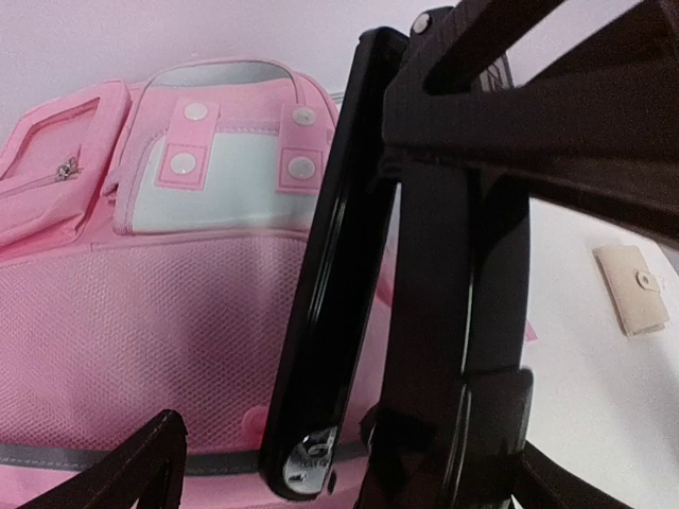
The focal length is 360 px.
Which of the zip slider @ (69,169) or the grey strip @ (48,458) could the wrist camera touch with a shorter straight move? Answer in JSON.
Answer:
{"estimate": "the grey strip"}
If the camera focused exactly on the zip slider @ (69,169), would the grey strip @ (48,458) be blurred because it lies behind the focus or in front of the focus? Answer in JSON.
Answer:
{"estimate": "in front of the focus"}
